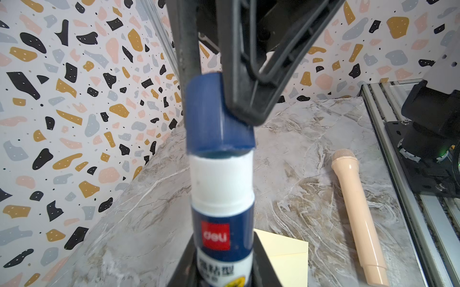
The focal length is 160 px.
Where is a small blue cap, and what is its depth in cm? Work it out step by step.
Location: (218, 134)
Opposite edges: (211, 73), (222, 153)
Span in the image = √((222 - 211)² + (153 - 73)²) = 81 px
Physical span ≈ 2.6 cm
Depth = focal length × physical span / span in the image = 160 × 2.6 / 81 = 5.1 cm
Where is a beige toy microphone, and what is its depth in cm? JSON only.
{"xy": [345, 163], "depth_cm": 33.5}
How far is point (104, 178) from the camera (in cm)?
51.8
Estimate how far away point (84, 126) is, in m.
0.47
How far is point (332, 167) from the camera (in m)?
0.37
